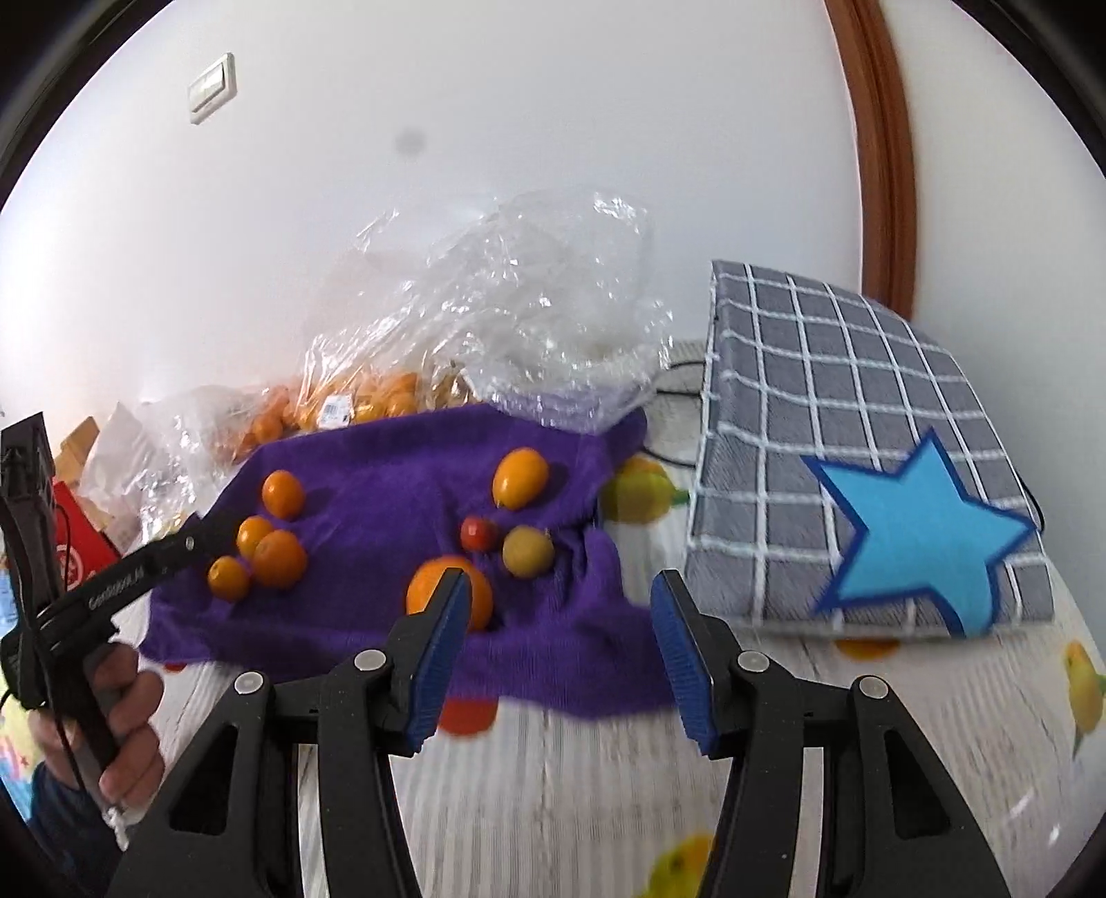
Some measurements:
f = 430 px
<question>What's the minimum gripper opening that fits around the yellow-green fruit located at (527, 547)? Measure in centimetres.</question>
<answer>approx. 2.8 centimeters</answer>
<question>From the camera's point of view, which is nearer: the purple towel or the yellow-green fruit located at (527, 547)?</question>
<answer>the yellow-green fruit</answer>
